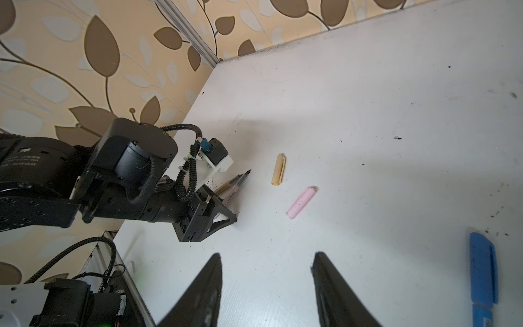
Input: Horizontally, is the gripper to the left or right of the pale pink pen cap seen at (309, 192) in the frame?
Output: left
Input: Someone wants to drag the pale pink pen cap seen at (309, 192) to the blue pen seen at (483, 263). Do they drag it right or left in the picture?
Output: right
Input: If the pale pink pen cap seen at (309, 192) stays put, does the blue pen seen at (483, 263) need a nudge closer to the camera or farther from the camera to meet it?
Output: farther
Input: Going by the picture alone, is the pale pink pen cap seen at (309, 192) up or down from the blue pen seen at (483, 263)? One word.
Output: up
